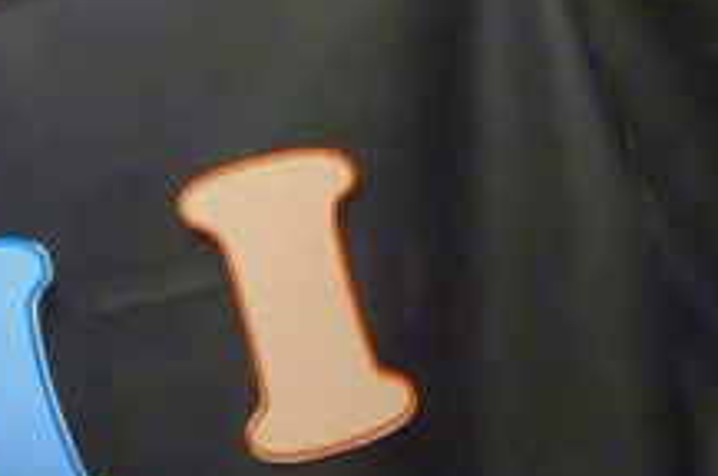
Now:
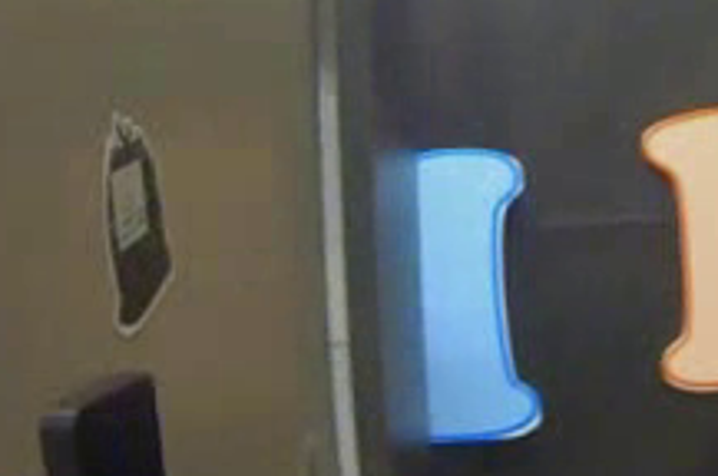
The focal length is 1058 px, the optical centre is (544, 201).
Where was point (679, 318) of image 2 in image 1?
[255, 388]
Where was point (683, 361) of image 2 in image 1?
[268, 433]
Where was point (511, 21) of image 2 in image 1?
[23, 95]
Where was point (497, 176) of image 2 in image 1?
[22, 267]
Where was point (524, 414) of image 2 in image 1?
out of view
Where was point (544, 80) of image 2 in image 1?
[67, 154]
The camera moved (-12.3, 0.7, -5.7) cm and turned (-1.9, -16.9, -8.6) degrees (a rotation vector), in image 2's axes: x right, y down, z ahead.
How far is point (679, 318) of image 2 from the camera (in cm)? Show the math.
Match in image 1: (255, 388)
Lens distortion: too large to triangulate
Estimated depth ≈ 92.4 cm
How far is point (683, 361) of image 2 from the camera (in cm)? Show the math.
Match in image 1: (268, 433)
Lens distortion: too large to triangulate
Estimated depth ≈ 92.3 cm
